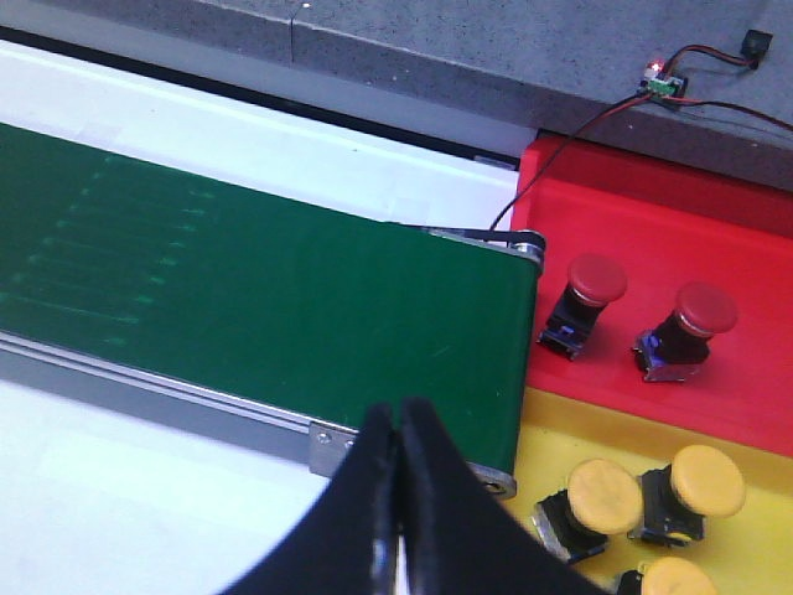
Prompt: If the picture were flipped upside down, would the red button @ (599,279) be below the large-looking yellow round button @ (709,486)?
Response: Yes.

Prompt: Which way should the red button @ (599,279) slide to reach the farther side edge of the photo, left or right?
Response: Left.

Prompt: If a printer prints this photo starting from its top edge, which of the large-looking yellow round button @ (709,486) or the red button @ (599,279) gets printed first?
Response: The red button.

